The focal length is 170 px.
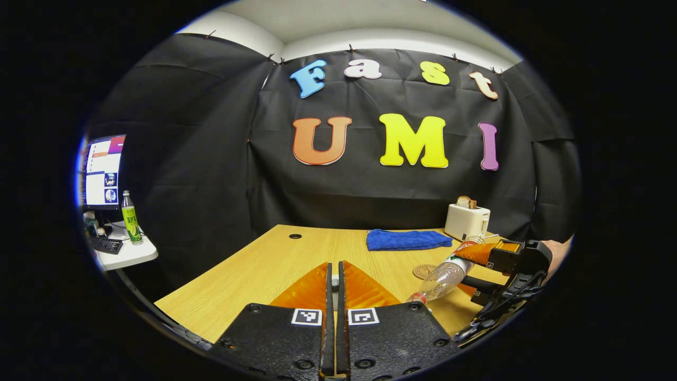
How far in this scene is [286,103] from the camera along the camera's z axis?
84.2 centimetres

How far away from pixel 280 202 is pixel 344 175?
374 mm

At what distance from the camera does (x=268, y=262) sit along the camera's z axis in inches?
16.62

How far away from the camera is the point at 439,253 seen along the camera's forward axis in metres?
0.487

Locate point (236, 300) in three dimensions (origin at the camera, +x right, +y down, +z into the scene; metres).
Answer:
(-0.201, 0.240, 0.231)

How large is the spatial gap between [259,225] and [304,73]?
3.664 feet

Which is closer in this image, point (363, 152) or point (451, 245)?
point (451, 245)

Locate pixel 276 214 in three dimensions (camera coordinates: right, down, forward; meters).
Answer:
(-0.325, 0.116, 0.869)

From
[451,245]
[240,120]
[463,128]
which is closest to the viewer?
[451,245]

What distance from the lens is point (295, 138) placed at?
83.1 cm

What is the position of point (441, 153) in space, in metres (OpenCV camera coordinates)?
(0.510, -0.231, 0.687)

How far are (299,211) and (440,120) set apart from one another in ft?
2.982

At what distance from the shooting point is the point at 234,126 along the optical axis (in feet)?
2.385

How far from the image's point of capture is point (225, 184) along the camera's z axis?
72.5 centimetres

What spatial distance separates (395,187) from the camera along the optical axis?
73.8 centimetres

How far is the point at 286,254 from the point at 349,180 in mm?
459

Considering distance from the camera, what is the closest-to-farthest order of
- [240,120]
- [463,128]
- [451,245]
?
[451,245]
[463,128]
[240,120]

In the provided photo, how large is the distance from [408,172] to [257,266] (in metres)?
0.730

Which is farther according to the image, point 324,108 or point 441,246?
point 324,108

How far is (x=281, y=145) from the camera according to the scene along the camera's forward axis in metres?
0.827

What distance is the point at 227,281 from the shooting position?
0.934 ft

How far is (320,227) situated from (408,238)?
0.424 metres

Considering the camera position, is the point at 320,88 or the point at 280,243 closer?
the point at 280,243
